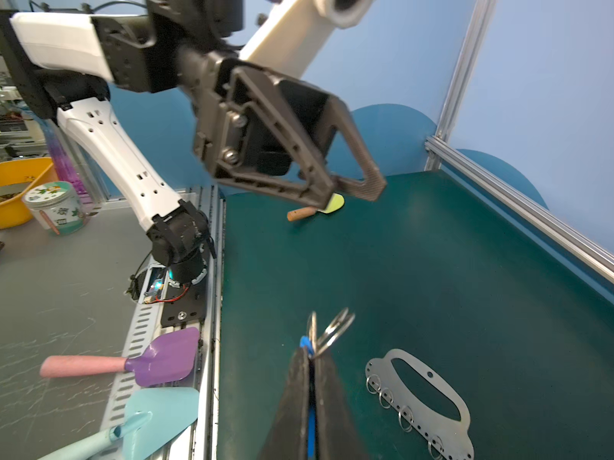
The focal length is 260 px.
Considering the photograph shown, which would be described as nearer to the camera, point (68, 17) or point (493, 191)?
point (68, 17)

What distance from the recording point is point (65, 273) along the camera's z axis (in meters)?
0.522

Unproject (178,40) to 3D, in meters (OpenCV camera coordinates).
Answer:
(-0.111, -0.154, 0.213)

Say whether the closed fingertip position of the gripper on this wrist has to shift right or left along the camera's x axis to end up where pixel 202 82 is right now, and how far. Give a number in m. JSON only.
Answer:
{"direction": "left", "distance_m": 0.071}

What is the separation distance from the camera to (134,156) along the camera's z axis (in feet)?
1.258

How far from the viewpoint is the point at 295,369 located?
0.081 meters

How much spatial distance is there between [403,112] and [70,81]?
0.769 meters

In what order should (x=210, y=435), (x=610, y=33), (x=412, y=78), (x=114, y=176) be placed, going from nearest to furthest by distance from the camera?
(x=210, y=435) → (x=114, y=176) → (x=610, y=33) → (x=412, y=78)

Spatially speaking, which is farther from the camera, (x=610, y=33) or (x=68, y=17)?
(x=610, y=33)

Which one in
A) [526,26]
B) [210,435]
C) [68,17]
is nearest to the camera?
[68,17]

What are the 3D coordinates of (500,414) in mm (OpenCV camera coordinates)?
(263, 233, 368)

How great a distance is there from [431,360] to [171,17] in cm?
51.0

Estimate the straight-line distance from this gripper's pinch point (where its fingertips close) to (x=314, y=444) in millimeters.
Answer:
30

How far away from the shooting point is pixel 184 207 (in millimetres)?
424

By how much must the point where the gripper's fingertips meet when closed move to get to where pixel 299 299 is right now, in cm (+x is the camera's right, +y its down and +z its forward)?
(-1.3, 7.6, 39.4)

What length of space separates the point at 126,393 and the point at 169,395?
0.065 metres

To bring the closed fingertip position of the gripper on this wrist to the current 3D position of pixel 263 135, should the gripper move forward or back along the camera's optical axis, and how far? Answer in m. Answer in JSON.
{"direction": "forward", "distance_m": 0.066}

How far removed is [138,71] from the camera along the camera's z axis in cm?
22.1

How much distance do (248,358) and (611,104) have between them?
2.483ft

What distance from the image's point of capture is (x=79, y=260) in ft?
1.791

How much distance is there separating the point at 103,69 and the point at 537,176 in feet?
2.683

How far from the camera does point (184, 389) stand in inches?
14.81

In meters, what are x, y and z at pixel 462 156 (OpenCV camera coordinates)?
(0.459, -0.204, 0.742)

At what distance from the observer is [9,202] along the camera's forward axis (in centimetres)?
57.6

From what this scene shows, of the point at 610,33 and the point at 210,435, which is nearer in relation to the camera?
the point at 210,435

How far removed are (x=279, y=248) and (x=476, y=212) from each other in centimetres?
54.0

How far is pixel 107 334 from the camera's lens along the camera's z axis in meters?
0.436
